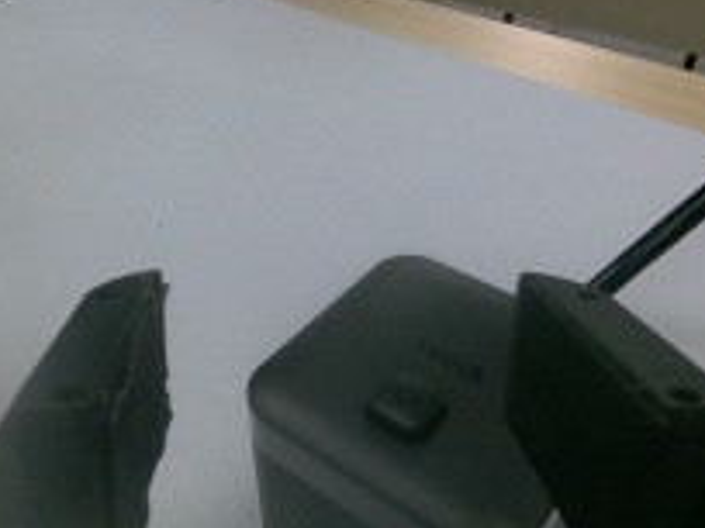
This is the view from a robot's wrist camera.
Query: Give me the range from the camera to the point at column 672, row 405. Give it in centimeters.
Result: Somewhere near 7.2 cm.
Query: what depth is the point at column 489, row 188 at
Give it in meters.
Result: Close to 0.298 m.
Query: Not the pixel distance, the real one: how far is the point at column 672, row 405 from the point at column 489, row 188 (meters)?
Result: About 0.231 m.
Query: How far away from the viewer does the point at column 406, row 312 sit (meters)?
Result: Looks like 0.159 m.
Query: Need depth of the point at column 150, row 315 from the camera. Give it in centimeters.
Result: It's 9.1 cm away.
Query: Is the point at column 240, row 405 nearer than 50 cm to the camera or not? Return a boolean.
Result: true
